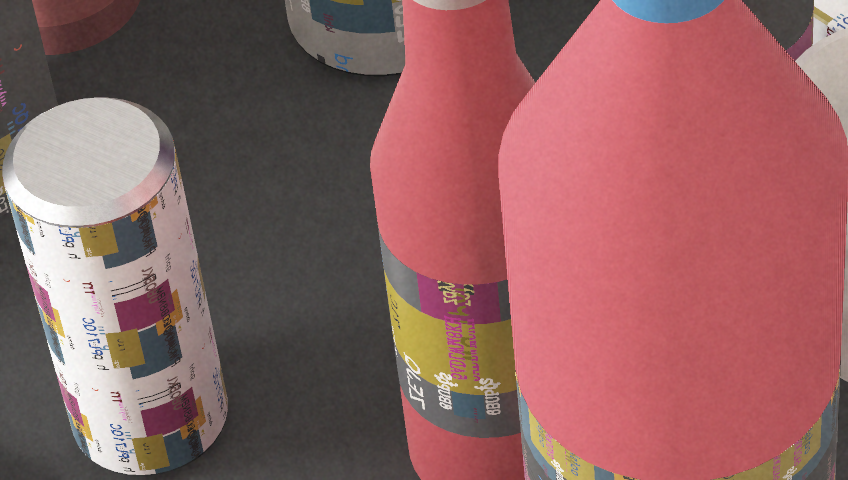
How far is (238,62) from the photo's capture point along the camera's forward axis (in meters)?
1.102

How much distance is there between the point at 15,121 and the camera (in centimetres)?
103.5

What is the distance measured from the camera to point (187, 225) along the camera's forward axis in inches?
36.01

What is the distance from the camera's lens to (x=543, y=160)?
2.359 ft

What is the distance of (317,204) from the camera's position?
3.452 feet

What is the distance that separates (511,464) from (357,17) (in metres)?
0.204

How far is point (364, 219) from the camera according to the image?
3.430 ft

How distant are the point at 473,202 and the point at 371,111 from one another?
237 millimetres

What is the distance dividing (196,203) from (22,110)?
7.1 centimetres

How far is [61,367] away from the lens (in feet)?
3.100

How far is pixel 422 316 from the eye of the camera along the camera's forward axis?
89.1 centimetres

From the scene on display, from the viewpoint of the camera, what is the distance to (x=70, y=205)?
0.879 meters

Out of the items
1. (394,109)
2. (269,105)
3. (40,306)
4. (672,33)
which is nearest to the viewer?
(672,33)

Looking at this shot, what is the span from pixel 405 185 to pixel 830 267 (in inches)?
6.33

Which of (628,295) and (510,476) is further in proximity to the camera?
(510,476)

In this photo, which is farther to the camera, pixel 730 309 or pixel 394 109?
pixel 394 109

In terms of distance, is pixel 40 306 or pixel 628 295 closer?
pixel 628 295

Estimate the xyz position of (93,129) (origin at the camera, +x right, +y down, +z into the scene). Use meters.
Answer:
(-0.101, -0.034, 0.899)

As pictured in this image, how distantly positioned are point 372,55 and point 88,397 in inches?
7.80

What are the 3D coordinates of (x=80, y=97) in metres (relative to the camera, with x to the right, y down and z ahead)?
(-0.128, -0.053, 1.097)

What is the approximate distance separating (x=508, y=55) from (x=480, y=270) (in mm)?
71

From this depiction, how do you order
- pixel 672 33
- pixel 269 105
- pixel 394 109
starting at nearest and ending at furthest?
pixel 672 33, pixel 394 109, pixel 269 105

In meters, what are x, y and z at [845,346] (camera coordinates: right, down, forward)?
(0.138, 0.035, 0.964)
